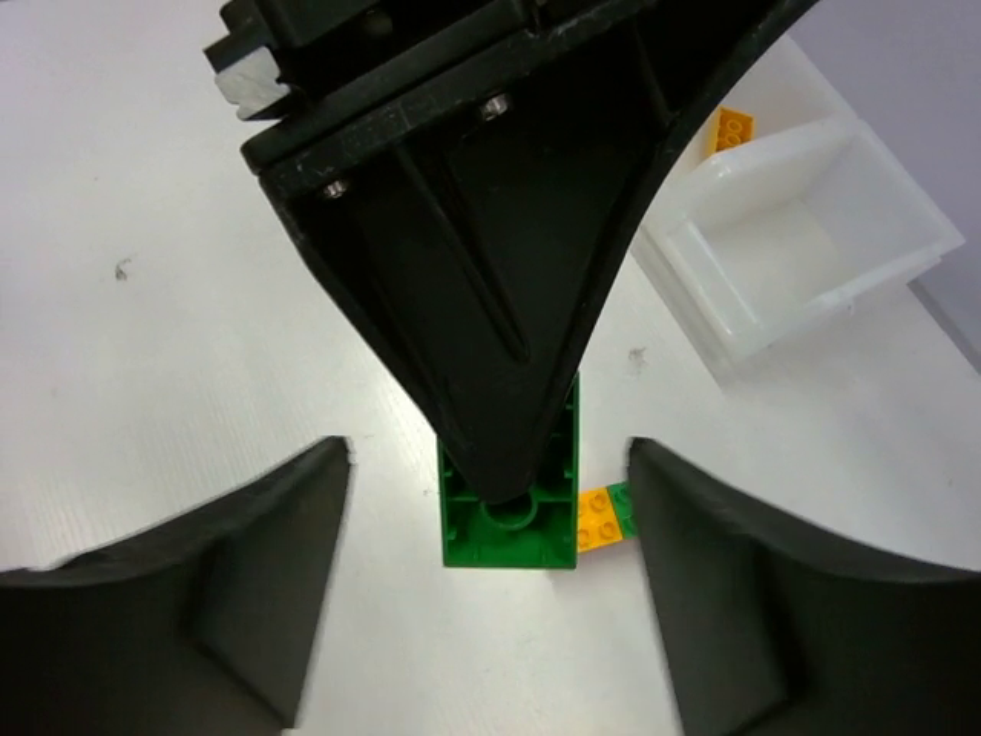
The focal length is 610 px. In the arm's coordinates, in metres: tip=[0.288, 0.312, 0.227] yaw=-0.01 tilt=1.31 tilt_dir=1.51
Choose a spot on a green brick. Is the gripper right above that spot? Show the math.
Green brick: at (529, 529)
Where the gripper would land: (485, 450)
Gap right in the image ≈ 0.013 m
Gap up in the image ≈ -0.017 m
Image right, in the arm's axes = (cos(yaw), sin(yaw)) = (cos(-0.01), sin(-0.01)) = (1.000, -0.010)
Image up, in the arm's axes = (-sin(yaw), cos(yaw)) = (0.010, 1.000)
Move = gap right × image right + gap up × image up = 0.013 × (1.000, -0.010) + (-0.017) × (0.010, 1.000) = (0.013, -0.017) m
New position = tip + move = (0.288, 0.312) + (0.013, -0.017) = (0.301, 0.295) m
Length of the move = √(0.013² + (-0.017)²) = 0.021 m
Lined up (within 0.02 m)? 0.021 ≥ 0.02, so no
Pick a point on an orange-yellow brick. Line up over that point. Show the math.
Orange-yellow brick: at (598, 517)
Where the gripper would land: (485, 450)
Gap right in the image ≈ 0.095 m
Gap up in the image ≈ 0.025 m (measured in the arm's xy plane; from this camera angle, the point appears below the landing spot)
Image right, in the arm's axes = (cos(yaw), sin(yaw)) = (cos(-0.01), sin(-0.01)) = (1.000, -0.010)
Image up, in the arm's axes = (-sin(yaw), cos(yaw)) = (0.010, 1.000)
Move = gap right × image right + gap up × image up = 0.095 × (1.000, -0.010) + 0.025 × (0.010, 1.000) = (0.095, 0.024) m
New position = tip + move = (0.288, 0.312) + (0.095, 0.024) = (0.383, 0.336) m
Length of the move = √(0.095² + 0.024²) = 0.098 m
Lined up before the move (within 0.02 m)? 0.098 ≥ 0.02, so no
